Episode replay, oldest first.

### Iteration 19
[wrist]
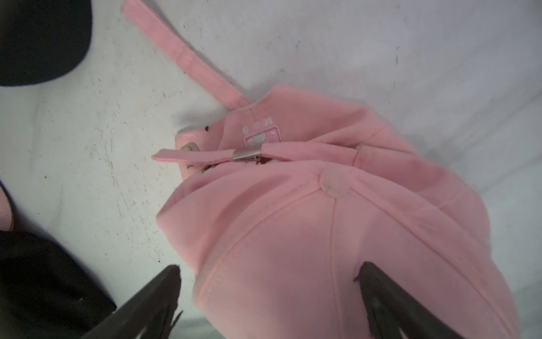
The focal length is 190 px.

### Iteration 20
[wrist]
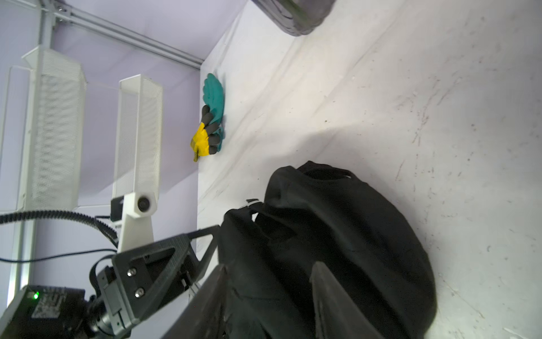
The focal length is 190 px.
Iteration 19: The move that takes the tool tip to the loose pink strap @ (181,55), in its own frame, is 7.2 cm left, 9.4 cm up and 11.3 cm forward.
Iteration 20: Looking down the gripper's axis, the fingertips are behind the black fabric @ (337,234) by 6.5 cm.
